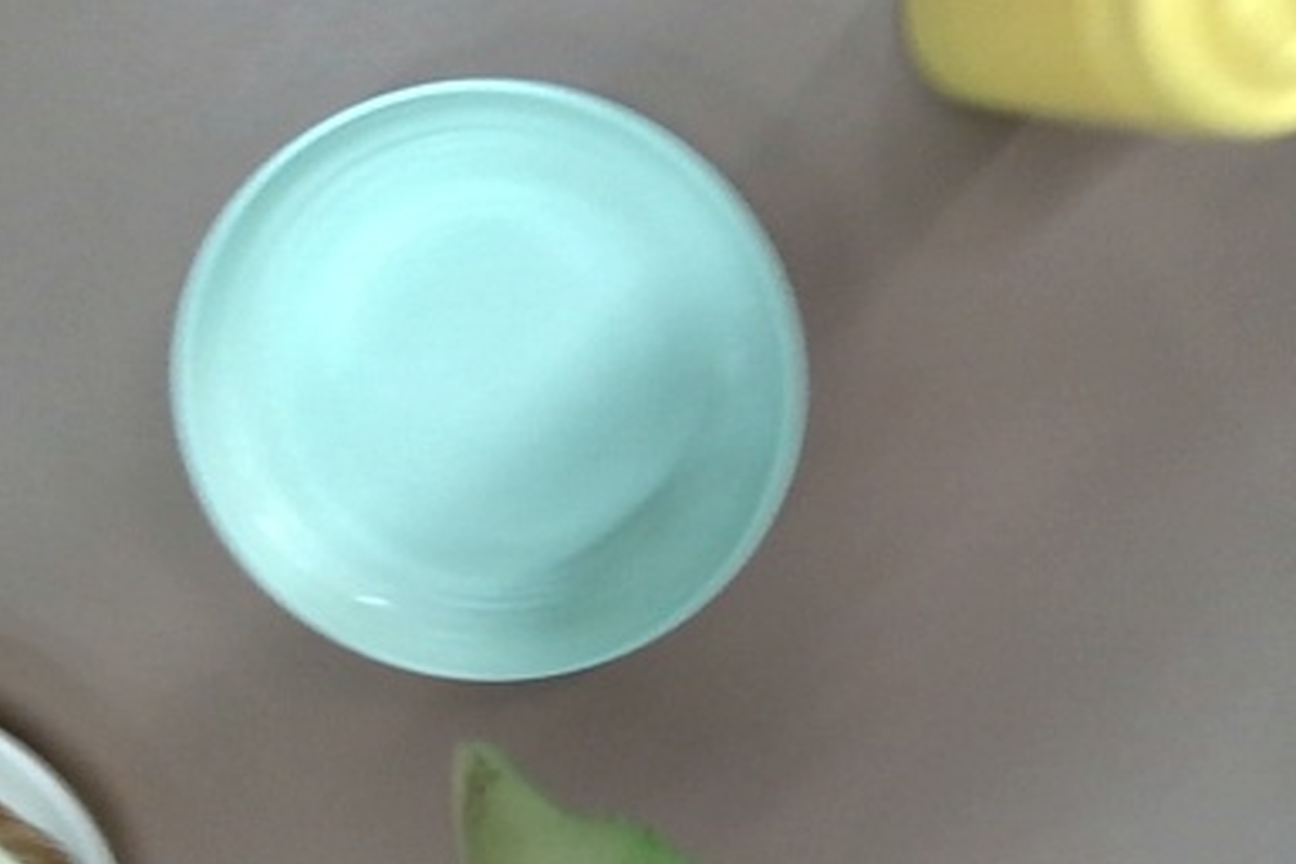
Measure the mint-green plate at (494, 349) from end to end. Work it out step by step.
Real size ≈ 20.2 cm
Edge pixels: (173, 381), (804, 381)
Apparent size = 804 - 173 = 631 px
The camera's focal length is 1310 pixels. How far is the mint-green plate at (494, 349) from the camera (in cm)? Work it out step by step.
Depth = focal length × real size / apparent size = 1310 × 20.2 / 631 = 41.9 cm
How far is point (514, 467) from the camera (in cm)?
45.0
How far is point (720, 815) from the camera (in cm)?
52.0
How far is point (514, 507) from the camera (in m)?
0.455
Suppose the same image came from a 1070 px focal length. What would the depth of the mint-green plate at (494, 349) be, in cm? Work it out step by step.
Depth = focal length × real size / apparent size = 1070 × 20.2 / 631 = 34.3 cm
